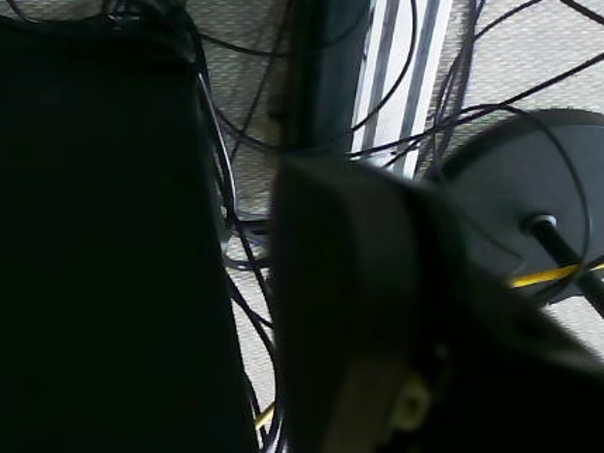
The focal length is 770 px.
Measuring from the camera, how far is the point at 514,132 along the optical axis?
0.736m

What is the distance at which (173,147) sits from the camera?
1.505ft

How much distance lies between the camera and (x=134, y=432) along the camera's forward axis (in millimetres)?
275

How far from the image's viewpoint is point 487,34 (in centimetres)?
69.4

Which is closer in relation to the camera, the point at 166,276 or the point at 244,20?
the point at 166,276

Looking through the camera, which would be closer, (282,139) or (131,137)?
(131,137)

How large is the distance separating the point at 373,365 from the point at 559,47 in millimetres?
682

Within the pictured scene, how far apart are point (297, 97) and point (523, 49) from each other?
7.75 inches

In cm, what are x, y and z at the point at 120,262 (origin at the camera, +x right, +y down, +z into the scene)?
(-8.7, 1.7, 35.9)

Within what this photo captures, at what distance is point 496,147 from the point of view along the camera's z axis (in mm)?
737

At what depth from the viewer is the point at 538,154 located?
749mm

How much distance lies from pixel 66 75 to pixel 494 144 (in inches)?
15.45

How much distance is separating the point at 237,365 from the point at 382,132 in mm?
407

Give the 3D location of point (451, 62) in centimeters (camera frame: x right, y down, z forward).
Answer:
(11.6, -13.4, 68.1)

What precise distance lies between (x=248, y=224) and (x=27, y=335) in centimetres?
40.1

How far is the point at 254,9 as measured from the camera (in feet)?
2.112

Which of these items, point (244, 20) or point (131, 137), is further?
point (244, 20)

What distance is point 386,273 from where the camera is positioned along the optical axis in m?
0.087

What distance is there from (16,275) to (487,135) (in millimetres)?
501

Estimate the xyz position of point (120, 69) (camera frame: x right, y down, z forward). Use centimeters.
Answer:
(-13.1, -11.4, 54.3)

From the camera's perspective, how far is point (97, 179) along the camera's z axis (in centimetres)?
41.6
